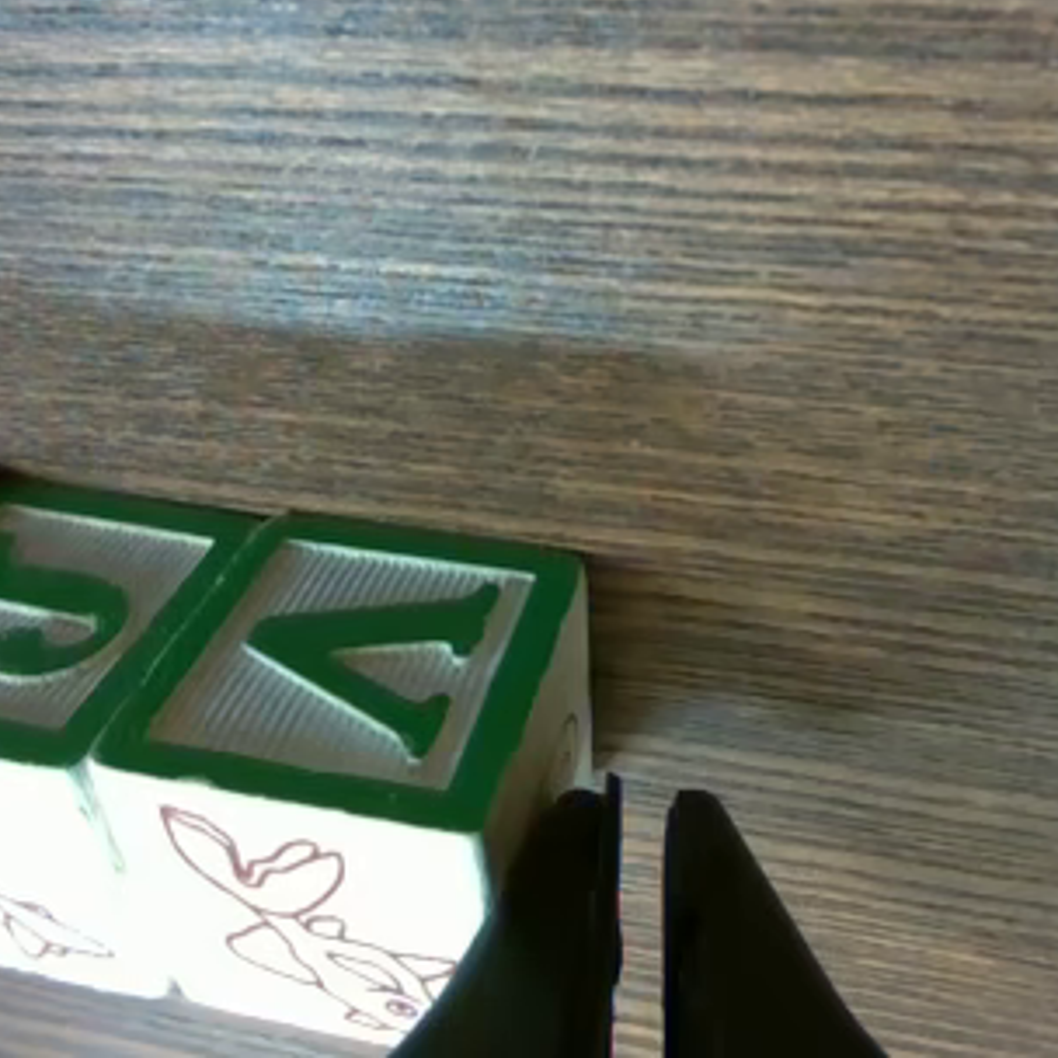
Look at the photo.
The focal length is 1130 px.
The shell-and-W cube at (346, 743): how long? Answer in millimetres. Answer: roughly 45 mm
